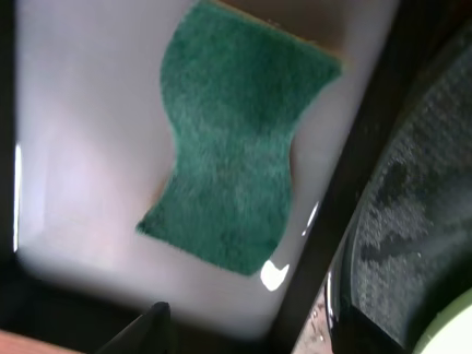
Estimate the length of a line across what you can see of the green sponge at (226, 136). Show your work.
True size ≈ 10.9 cm
Edge pixels: (186, 250), (266, 24)
Apparent size = √((266 - 186)² + (250 - 24)²) = 240 px
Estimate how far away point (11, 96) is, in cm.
18.1
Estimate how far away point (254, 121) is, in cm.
15.0
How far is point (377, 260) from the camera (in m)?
0.202
